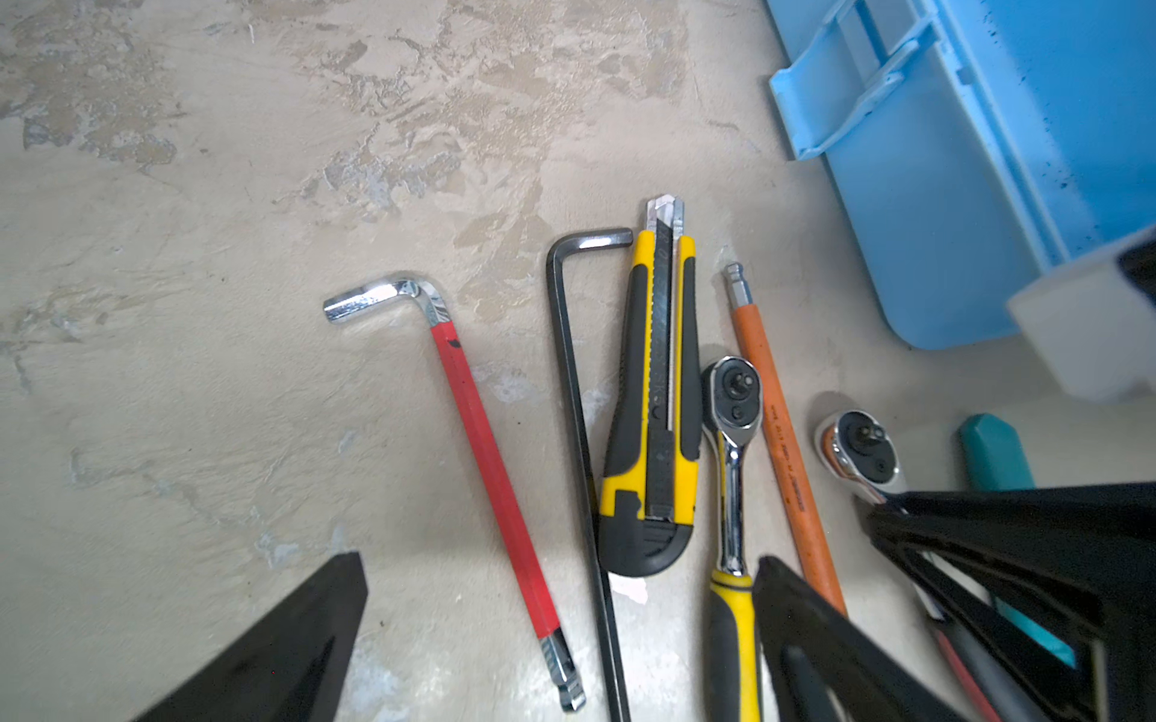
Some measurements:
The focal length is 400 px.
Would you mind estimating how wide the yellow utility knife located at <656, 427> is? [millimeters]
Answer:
36 millimeters.
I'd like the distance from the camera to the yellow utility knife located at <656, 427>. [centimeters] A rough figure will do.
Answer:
17 centimeters.
